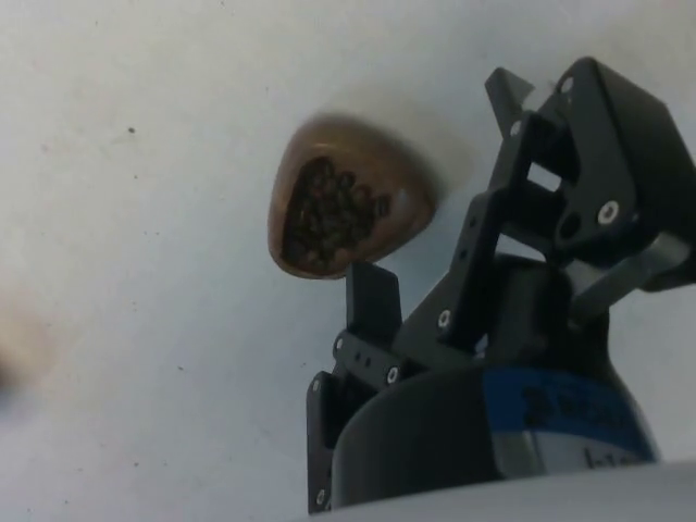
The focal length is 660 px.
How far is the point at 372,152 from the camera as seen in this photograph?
0.306 m

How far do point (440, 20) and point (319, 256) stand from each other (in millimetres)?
132

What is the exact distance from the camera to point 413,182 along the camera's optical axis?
0.319m

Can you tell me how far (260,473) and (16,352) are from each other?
205mm

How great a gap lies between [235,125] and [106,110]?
6.0 cm

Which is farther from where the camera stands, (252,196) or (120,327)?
(120,327)

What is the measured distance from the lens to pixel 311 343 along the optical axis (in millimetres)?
417

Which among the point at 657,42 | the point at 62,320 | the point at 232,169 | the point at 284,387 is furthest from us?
the point at 284,387

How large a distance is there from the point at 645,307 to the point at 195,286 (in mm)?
258

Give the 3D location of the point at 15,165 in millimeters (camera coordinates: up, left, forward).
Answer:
(54, 169, 338)

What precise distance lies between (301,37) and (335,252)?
11.2 centimetres

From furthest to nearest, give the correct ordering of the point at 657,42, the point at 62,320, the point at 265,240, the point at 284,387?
the point at 284,387 → the point at 62,320 → the point at 265,240 → the point at 657,42

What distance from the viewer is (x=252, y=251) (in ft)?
1.204

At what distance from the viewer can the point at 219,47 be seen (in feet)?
0.940

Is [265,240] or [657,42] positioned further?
[265,240]

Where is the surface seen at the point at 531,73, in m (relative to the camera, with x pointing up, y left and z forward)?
(0.085, -0.078, 0.285)

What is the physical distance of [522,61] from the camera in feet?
0.924

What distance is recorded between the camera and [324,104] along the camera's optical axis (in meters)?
0.302

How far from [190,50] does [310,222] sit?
99 millimetres

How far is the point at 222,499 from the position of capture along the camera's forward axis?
0.568 m

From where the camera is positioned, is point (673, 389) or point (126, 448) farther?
point (126, 448)

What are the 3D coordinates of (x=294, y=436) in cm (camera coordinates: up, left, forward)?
(-12.2, 4.2, 49.4)

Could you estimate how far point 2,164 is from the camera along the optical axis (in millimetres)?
338
